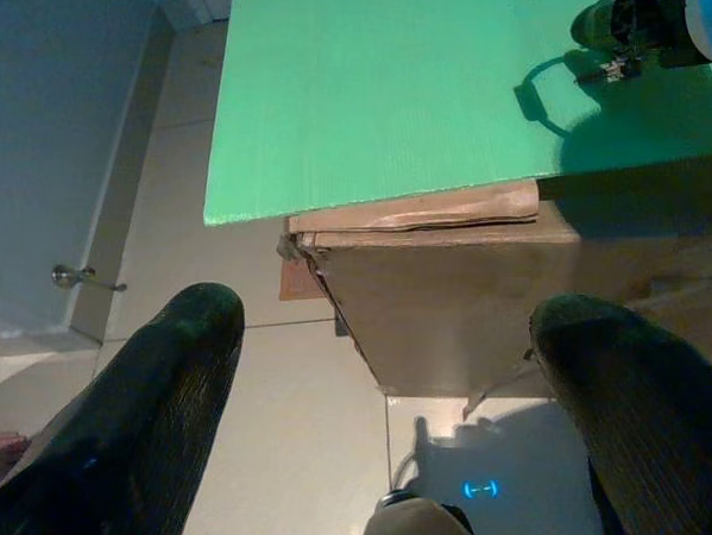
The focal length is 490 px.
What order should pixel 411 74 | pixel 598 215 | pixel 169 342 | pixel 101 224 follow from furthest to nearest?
pixel 101 224, pixel 411 74, pixel 598 215, pixel 169 342

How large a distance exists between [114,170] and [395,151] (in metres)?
0.85

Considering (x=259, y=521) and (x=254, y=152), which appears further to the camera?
(x=259, y=521)

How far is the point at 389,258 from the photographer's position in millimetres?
330

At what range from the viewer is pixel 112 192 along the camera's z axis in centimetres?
98.6

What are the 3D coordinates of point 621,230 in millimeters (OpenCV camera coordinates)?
(163, -23, 295)

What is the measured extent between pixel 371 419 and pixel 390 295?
44.5 centimetres

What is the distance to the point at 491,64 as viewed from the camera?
0.36 metres

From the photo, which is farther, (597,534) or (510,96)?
(597,534)

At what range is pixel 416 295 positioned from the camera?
387mm

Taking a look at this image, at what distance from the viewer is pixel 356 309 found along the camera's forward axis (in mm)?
426

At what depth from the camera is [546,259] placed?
1.052ft

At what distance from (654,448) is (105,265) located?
1.03 m

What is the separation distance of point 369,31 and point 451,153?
15.3cm

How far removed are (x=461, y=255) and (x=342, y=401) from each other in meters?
0.54

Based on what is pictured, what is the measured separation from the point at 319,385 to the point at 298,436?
3.44 inches

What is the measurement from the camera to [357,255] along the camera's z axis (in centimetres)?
32.6

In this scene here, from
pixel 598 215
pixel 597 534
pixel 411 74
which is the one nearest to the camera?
pixel 598 215

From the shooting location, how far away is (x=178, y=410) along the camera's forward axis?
0.07 meters

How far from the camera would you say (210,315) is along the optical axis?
0.09 meters

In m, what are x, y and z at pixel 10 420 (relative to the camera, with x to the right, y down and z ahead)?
(-0.629, 0.278, 0.876)

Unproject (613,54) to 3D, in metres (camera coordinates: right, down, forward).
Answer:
(0.175, -0.145, 0.326)

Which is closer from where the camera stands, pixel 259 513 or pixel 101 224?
pixel 259 513
